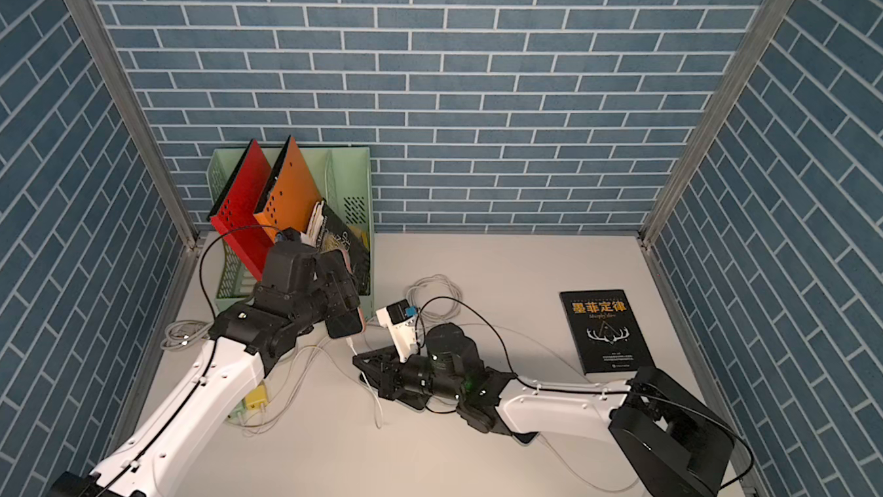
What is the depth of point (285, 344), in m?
0.576
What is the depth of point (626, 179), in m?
1.149
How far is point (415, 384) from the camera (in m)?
0.739
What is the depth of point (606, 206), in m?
1.210
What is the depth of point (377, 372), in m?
0.803
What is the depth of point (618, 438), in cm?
48.6
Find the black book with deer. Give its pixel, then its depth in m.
(608, 314), 1.062 m
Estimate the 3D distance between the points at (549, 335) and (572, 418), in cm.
50.7
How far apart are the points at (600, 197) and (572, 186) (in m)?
0.089
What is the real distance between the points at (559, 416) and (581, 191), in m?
0.749
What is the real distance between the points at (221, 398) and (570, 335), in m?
0.781
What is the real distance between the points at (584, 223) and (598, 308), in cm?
27.8
